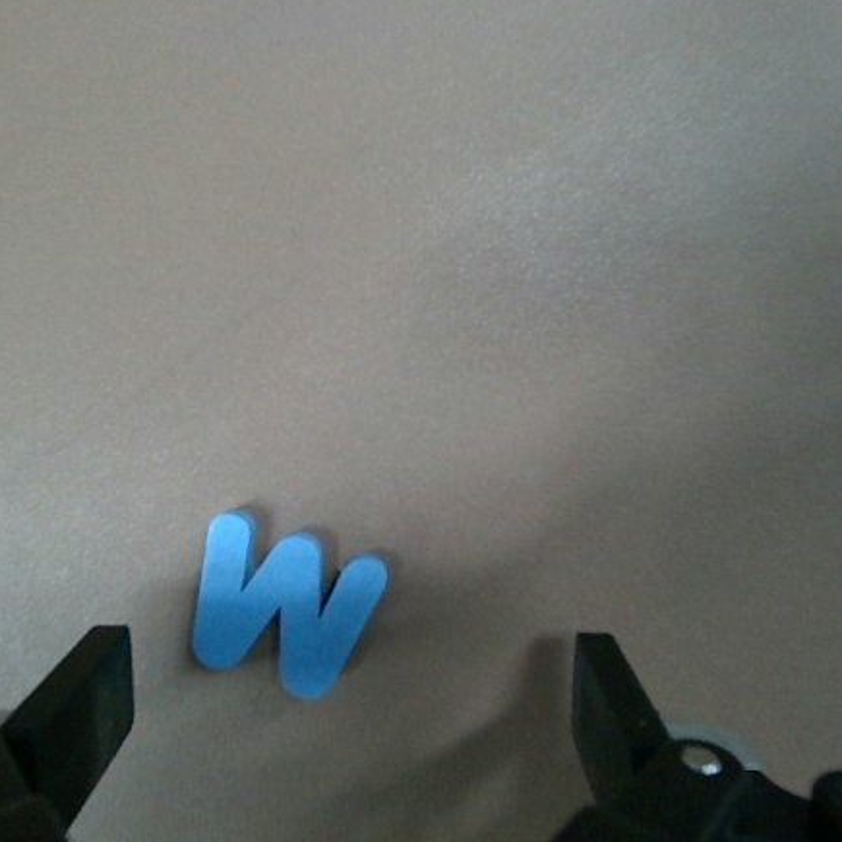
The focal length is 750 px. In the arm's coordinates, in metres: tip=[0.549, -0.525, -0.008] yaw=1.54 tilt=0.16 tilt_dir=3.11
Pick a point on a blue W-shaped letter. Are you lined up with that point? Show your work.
Blue W-shaped letter: pixel (242, 599)
Where the gripper would land: (353, 669)
Offset right in the picture ≈ -0.022 m
Offset up in the picture ≈ 0.018 m
Picture right, in the arm's axes = (cos(yaw), sin(yaw)) = (cos(1.54), sin(1.54)) = (0.031, 1.000)
Picture up, in the arm's axes = (-sin(yaw), cos(yaw)) = (-1.000, 0.031)
Move = offset right × picture right + offset up × picture up = -0.022 × (0.031, 1.000) + 0.018 × (-1.000, 0.031) = (-0.019, -0.021) m
New position = tip + move = (0.549, -0.525) + (-0.019, -0.021) = (0.530, -0.546) m
Distance to move = √((-0.019)² + (-0.021)²) = 0.028 m
Lined up (within 0.02 m)? 0.028 ≥ 0.02, so no
